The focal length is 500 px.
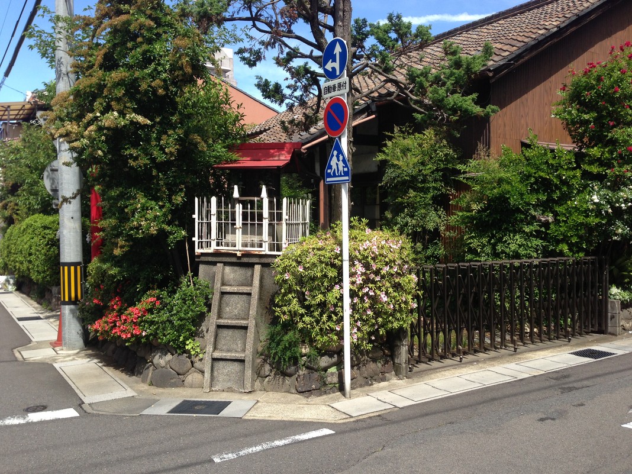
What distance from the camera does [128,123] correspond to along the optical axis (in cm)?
709

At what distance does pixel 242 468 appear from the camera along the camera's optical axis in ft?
14.9

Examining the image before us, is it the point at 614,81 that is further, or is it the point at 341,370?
the point at 614,81

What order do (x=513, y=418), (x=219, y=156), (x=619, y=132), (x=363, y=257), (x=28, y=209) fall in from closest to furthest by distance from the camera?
(x=513, y=418) → (x=363, y=257) → (x=219, y=156) → (x=619, y=132) → (x=28, y=209)

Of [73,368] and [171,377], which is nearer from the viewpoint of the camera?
[171,377]

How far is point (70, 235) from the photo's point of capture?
395 inches

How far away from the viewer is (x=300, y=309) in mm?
6617

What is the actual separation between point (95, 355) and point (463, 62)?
9078 mm

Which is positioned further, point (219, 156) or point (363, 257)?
point (219, 156)

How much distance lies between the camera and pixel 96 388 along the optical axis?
287 inches

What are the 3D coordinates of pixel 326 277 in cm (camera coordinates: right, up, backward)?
(14, -53, -657)

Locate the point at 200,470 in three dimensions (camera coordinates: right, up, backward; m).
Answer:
(-1.04, -2.10, -4.52)

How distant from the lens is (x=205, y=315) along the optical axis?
7.42 metres

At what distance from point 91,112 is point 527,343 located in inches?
324

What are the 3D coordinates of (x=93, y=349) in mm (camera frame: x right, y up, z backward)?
(-4353, -2203, -9844)

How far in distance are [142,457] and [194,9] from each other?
691cm

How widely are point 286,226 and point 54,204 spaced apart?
5.47m

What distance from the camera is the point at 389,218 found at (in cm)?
1207

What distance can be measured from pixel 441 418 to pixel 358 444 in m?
1.21

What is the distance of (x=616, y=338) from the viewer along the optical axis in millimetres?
9609

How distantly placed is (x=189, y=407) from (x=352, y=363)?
2.19m

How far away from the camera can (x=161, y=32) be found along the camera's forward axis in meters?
7.56

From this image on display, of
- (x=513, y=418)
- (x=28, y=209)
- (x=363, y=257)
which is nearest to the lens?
(x=513, y=418)
